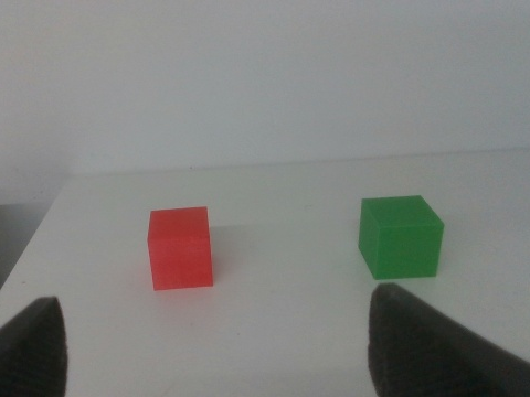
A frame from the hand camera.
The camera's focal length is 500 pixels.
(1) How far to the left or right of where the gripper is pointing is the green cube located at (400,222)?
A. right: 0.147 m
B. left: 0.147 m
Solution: A. right: 0.147 m
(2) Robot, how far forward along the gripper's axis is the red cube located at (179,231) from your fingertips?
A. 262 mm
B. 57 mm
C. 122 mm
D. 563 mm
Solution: A. 262 mm
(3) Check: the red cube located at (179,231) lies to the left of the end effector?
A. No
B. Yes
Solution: B. Yes
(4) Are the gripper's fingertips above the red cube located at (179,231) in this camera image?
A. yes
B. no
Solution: B. no
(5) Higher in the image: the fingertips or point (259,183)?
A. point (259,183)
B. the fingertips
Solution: A. point (259,183)
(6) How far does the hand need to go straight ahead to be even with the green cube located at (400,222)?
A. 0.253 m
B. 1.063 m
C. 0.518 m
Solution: A. 0.253 m
